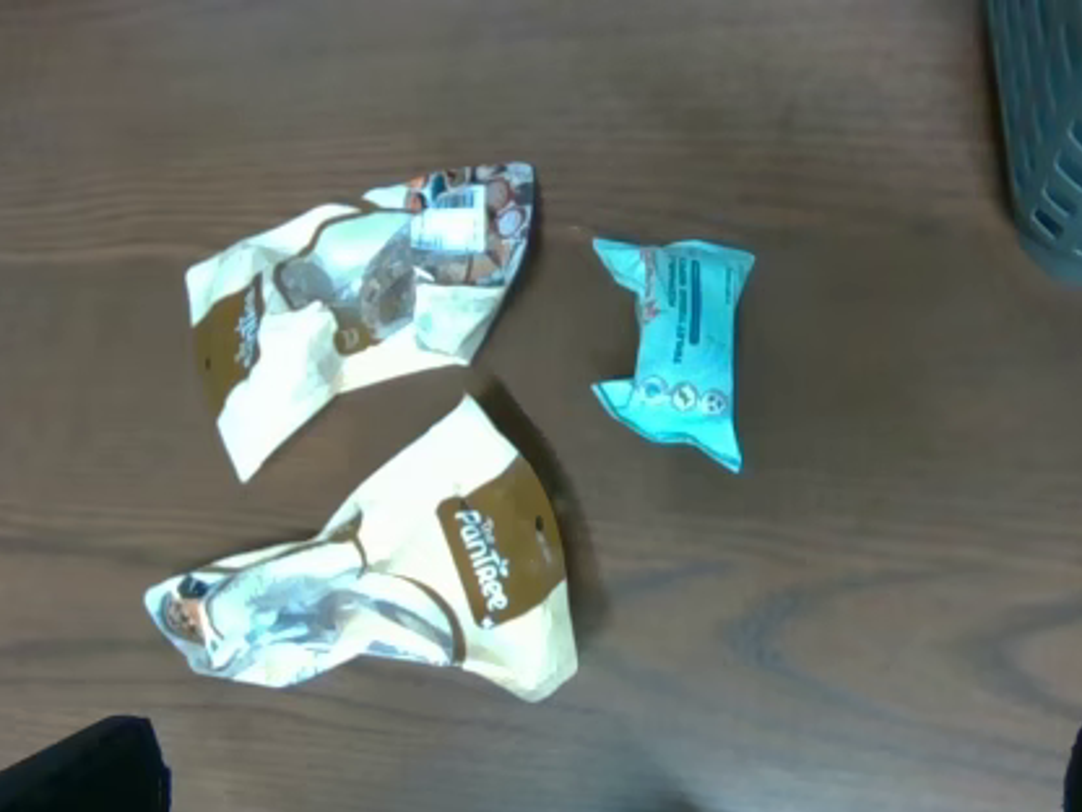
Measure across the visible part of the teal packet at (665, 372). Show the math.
True size ≈ 10.5 cm
Opposite edges: (661, 444), (674, 244)
Size in the image = √((674 - 661)² + (444 - 244)²) = 200 px
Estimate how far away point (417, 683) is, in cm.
44.0
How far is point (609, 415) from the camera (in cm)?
45.4
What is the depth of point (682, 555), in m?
0.430
